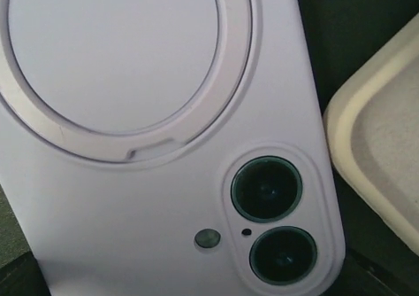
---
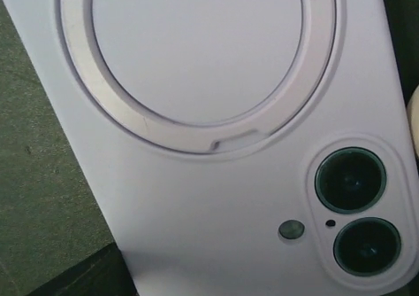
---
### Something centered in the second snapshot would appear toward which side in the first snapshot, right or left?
left

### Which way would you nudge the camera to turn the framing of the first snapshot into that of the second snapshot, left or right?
left

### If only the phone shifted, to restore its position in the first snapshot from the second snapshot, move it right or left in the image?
left

